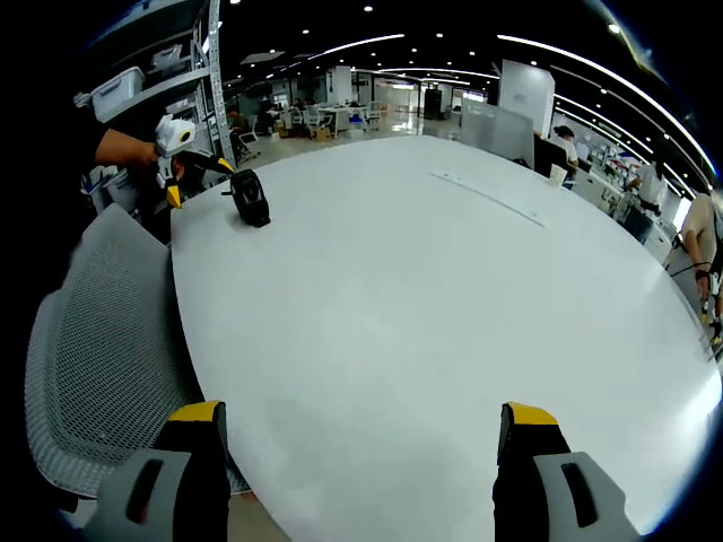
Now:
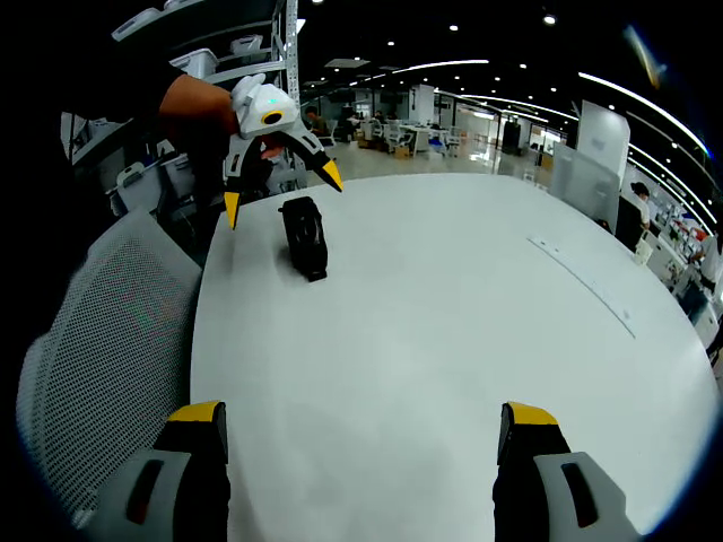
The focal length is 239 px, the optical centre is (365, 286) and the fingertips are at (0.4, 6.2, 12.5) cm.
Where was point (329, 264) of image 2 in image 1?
[271, 215]
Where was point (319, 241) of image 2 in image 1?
[261, 198]
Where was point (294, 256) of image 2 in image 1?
[243, 213]
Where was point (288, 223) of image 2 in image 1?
[236, 187]
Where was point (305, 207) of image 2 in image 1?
[247, 175]
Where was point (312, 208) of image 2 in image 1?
[253, 176]
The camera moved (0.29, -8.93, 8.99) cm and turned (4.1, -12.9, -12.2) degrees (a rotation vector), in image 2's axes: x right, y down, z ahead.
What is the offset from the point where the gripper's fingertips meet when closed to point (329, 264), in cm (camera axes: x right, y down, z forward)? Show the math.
In image 1: (271, 215)
Lens distortion: too large to triangulate
Estimated depth ≈ 30.7 cm
Right of the camera = (x - centre x) * depth / focal length = (329 - 365) * 30.7 / 239 = -4.6 cm
Down from the camera = (y - centre y) * depth / focal length = (264 - 286) * 30.7 / 239 = -2.8 cm
Offset = (right, down, depth) - fingertips = (-4.6, -2.8, 30.7) - (0.4, 6.2, 12.5) = (-5.0, -9.0, 18.2) cm
Between the fingers? no
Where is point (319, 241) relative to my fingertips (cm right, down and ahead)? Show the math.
In image 1: (261, 198)
Lens distortion: too large to triangulate
Estimated depth ≈ 29.1 cm
Right of the camera ≈ -5.8 cm
Down from the camera ≈ -5.7 cm
Offset = (right, down, depth) - fingertips = (-5.8, -5.7, 29.1) - (0.4, 6.2, 12.5) = (-6.2, -11.9, 16.6) cm
Between the fingers? no
